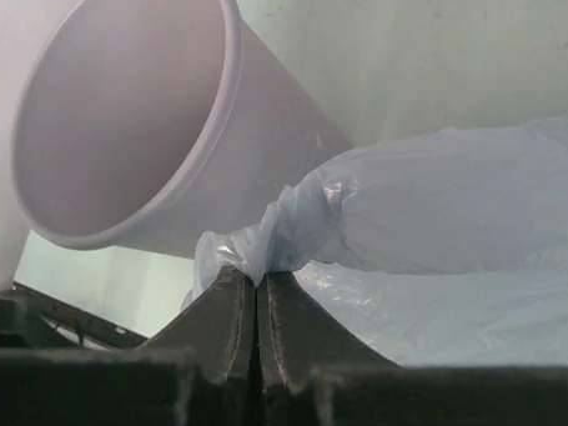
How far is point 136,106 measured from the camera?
1.742 feet

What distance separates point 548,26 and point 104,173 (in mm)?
448

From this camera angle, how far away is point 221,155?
0.36 meters

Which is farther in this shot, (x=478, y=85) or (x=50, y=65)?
(x=478, y=85)

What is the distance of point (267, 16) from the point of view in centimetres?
71.4

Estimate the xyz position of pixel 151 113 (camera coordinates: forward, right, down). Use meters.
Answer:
(0.541, -0.135, -0.102)

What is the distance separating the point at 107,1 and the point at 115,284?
0.40 metres

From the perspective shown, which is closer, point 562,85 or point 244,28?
point 244,28

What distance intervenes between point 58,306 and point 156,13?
49.5 centimetres

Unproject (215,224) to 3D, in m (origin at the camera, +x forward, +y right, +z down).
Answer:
(0.403, -0.052, 0.008)

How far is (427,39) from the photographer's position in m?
0.58

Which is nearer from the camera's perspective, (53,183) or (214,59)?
(53,183)

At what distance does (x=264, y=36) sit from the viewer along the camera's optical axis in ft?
2.32

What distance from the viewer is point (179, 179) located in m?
0.34

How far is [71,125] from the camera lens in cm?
49.2

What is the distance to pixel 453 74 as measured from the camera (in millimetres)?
558

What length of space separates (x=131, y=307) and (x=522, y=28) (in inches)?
22.12

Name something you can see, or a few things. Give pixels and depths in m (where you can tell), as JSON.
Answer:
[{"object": "trash bin", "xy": [140, 116], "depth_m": 0.536}, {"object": "trash bag", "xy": [551, 221]}]
